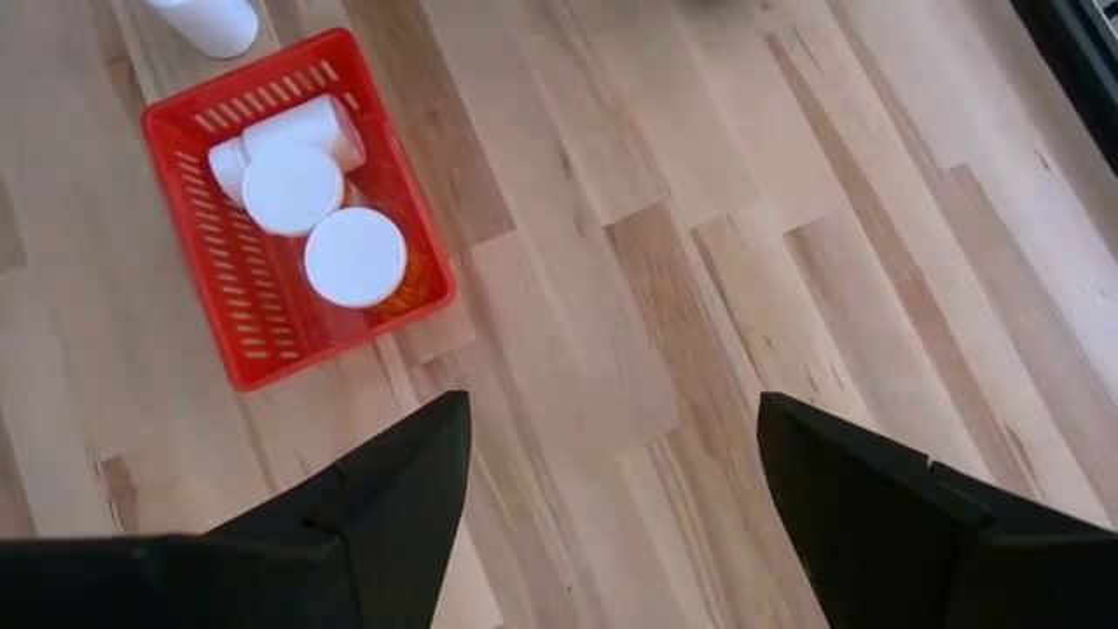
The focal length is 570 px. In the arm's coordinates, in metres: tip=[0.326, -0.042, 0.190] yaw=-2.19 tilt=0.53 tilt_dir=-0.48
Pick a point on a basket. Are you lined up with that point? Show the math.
Basket: at (217, 324)
Going straight down, the gripper lands at: (618, 411)
Offset right in the picture ≈ -0.185 m
Offset up in the picture ≈ 0.040 m
Picture right, in the arm's axes = (cos(yaw), sin(yaw)) = (cos(-2.19), sin(-2.19)) = (-0.580, -0.814)
Picture up, in the arm's axes = (-sin(yaw), cos(yaw)) = (0.814, -0.580)
Move = offset right × picture right + offset up × picture up = -0.185 × (-0.580, -0.814) + 0.040 × (0.814, -0.580) = (0.140, 0.127) m
New position = tip + move = (0.326, -0.042) + (0.140, 0.127) = (0.466, 0.085) m
Length of the move = √(0.140² + 0.127²) = 0.189 m
Lined up (within 0.02 m)? 0.189 ≥ 0.02, so no
